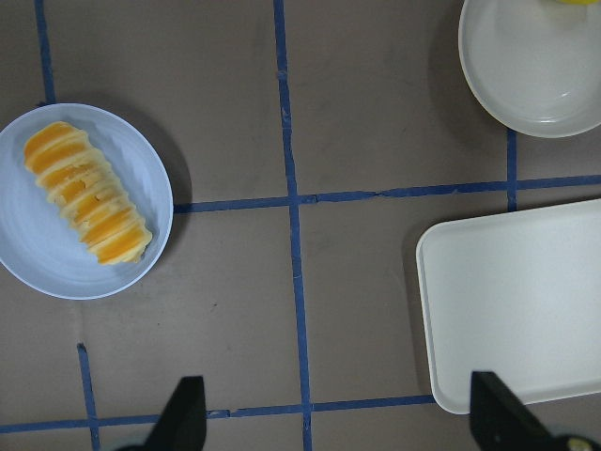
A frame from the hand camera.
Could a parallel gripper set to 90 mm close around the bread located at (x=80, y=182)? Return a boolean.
true
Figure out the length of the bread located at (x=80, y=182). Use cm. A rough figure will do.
It comes to about 16 cm.
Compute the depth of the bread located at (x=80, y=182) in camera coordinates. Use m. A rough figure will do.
About 0.42 m from the camera.
